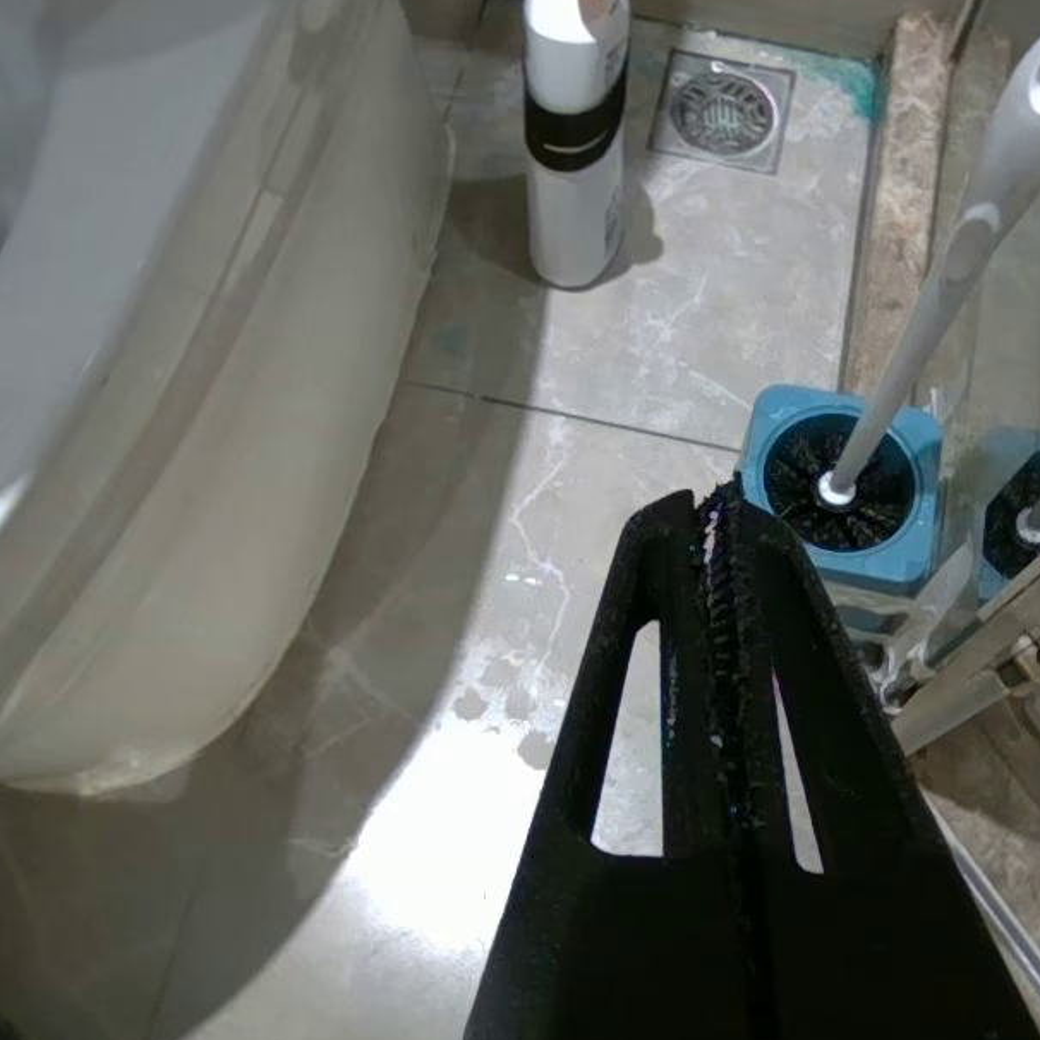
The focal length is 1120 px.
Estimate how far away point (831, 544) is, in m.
0.564
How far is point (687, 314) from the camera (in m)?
0.799
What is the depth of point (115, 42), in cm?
36.0
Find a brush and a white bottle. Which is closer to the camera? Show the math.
Brush: pixel (968, 223), depth ~ 38.0 cm
White bottle: pixel (575, 127), depth ~ 64.8 cm
Compare the depths: 38.0 < 64.8
Closer: brush
